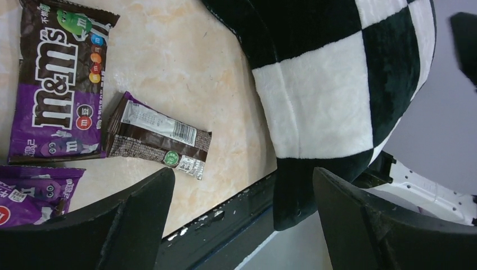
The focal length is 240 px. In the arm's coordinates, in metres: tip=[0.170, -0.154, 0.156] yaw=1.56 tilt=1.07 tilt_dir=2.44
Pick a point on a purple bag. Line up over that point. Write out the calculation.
Purple bag: pixel (37, 188)
Where the gripper would land: (140, 143)
Error right in the picture ≈ -0.079 m
Error up in the picture ≈ -0.023 m
Picture right, in the arm's axes = (cos(yaw), sin(yaw)) = (cos(1.56), sin(1.56)) = (0.011, 1.000)
Picture up, in the arm's axes = (-sin(yaw), cos(yaw)) = (-1.000, 0.011)
Move = error right · picture right + error up · picture up = -0.079 · (0.011, 1.000) + (-0.023) · (-1.000, 0.011) = (0.022, -0.079) m
New position = tip + move = (0.170, -0.154) + (0.022, -0.079) = (0.192, -0.233) m
Distance to move = √(0.022² + (-0.079)²) = 0.082 m
Lined up to begin with (within 0.02 m)? 0.082 ≥ 0.02, so no
